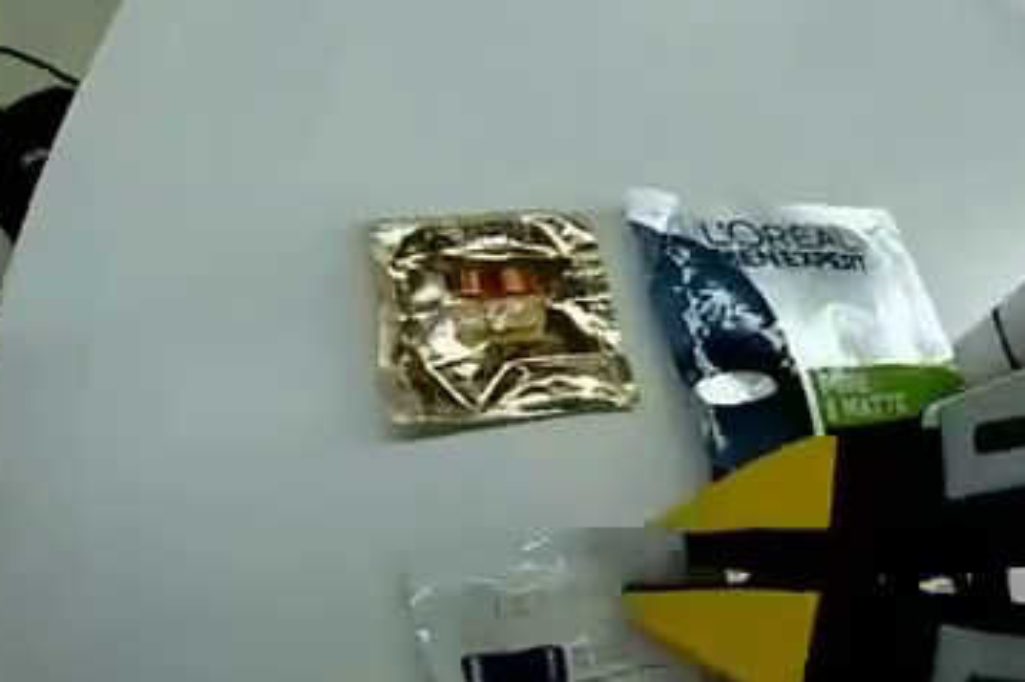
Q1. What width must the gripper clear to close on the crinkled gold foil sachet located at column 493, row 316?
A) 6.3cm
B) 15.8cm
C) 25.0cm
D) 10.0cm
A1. A

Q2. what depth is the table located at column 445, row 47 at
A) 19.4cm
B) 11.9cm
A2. A

